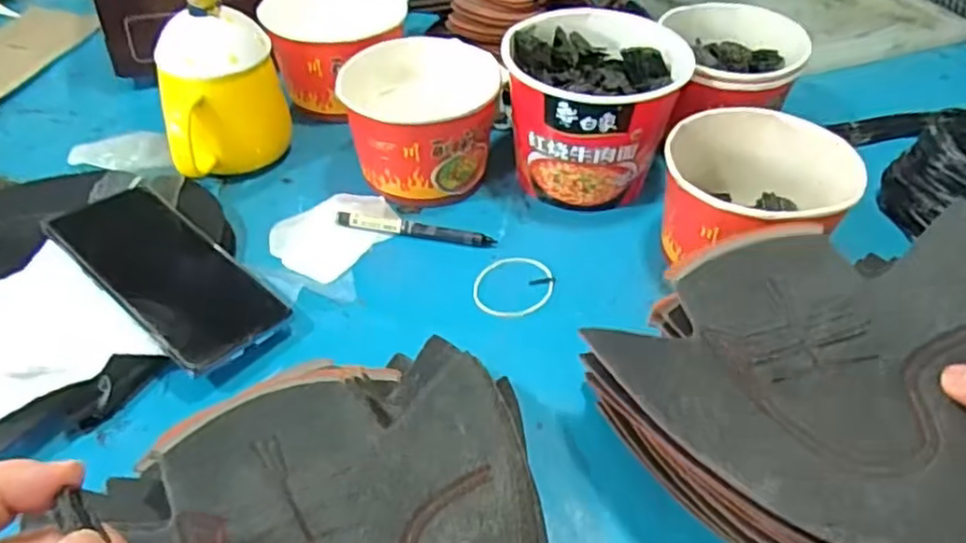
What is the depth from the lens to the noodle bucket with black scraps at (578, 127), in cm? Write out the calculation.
Edges: (594, 7), (594, 209)
Physical size parallel to the image plane ≈ 15.3 cm
Size in the image = 209 - 7 = 202 px
Focal length ≈ 700 px
Distance from the camera = focal length · physical size / size in the image = 700 · 15.3 / 202 = 53.0 cm
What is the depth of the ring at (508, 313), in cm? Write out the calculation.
Edges: (472, 287), (555, 287)
Physical size parallel to the image plane ≈ 5.5 cm
Size in the image = 555 - 472 = 83 px
Distance from the camera = focal length · physical size / size in the image = 700 · 5.5 / 83 = 46.4 cm
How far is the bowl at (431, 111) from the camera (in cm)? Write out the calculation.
Edges: (335, 83), (506, 83)
Physical size parallel to the image plane ≈ 13.0 cm
Size in the image = 506 - 335 = 171 px
Distance from the camera = focal length · physical size / size in the image = 700 · 13.0 / 171 = 53.2 cm
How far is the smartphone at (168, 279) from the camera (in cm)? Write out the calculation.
Edges: (97, 201), (248, 348)
Physical size parallel to the image plane ≈ 13.0 cm
Size in the image = √((248 - 97)² + (348 - 201)²) = 211 px
Distance from the camera = focal length · physical size / size in the image = 700 · 13.0 / 211 = 43.1 cm
